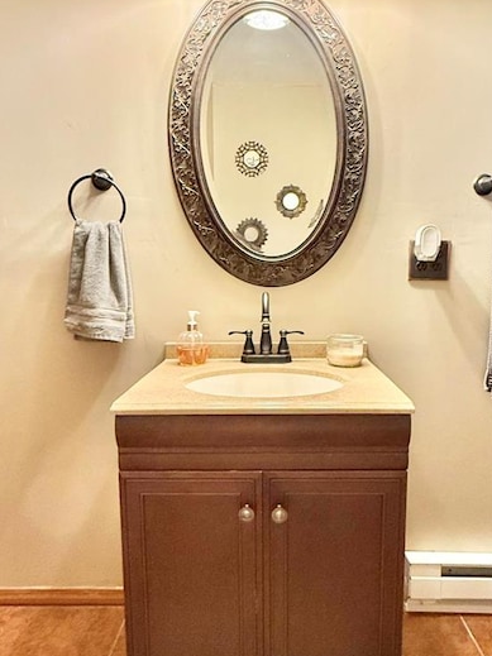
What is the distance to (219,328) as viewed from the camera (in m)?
1.57

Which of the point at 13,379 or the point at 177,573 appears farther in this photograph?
the point at 13,379

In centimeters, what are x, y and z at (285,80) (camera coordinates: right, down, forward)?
(12, -74, 146)

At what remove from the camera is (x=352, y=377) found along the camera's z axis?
1.32 metres

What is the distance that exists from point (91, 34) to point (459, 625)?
213 cm

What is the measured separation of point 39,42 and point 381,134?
1.07 meters

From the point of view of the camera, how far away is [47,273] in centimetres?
159

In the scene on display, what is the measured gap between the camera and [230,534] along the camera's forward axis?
43.2 inches

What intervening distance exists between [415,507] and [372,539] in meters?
0.60

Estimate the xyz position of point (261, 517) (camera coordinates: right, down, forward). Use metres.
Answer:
(0.04, 0.42, 1.09)

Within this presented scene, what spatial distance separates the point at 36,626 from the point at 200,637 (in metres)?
0.75

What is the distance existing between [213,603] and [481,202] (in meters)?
1.35

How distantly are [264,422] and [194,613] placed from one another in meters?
0.47

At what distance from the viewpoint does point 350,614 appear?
43.2 inches

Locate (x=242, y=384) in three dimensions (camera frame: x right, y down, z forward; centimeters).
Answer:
(-1, 16, 141)

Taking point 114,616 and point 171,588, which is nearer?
point 171,588

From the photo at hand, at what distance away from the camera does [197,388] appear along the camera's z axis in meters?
1.38

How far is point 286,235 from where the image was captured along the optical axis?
1.51 m

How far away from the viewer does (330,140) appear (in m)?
1.47

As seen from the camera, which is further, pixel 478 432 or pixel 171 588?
pixel 478 432

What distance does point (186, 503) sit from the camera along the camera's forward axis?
1095 mm
